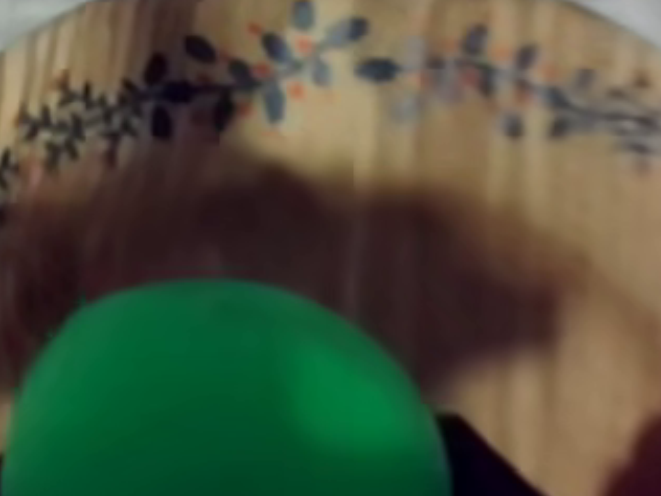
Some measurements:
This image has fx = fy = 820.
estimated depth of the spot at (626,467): 199mm
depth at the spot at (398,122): 174mm
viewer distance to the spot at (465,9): 165mm
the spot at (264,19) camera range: 166mm
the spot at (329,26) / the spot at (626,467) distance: 134mm
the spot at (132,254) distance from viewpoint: 180mm
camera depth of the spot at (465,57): 169mm
